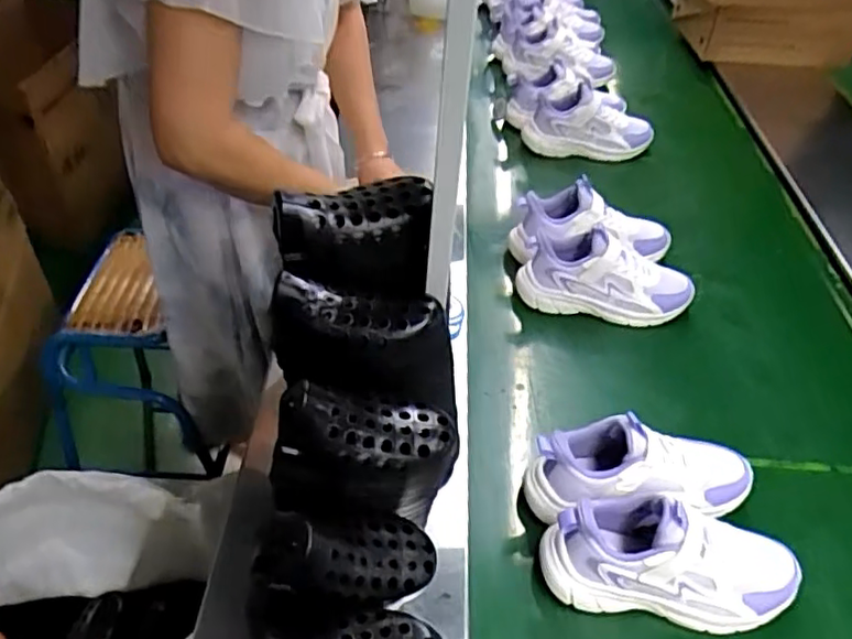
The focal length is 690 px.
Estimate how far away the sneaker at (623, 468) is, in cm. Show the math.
Edge pixels: (522, 475), (752, 465)
True span parallel to the image plane ≈ 23.4 cm
Apparent span = √((752 − 522)² + (475 − 465)²) = 230 px
Depth = focal length × true span ÷ apparent span = 690 × 23.4 ÷ 230 = 70.2 cm
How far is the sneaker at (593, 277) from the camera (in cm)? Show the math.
Edge pixels: (518, 268), (694, 296)
True span parallel to the image plane ≈ 24.6 cm
Apparent span = √((694 − 518)² + (296 − 268)²) = 178 px
Depth = focal length × true span ÷ apparent span = 690 × 24.6 ÷ 178 = 95.4 cm
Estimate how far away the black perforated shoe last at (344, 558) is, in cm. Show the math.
Edge pixels: (256, 557), (437, 564)
True span parallel to the image plane ≈ 13.4 cm
Apparent span = √((437 − 256)² + (564 − 557)²) = 181 px
Depth = focal length × true span ÷ apparent span = 690 × 13.4 ÷ 181 = 51.1 cm
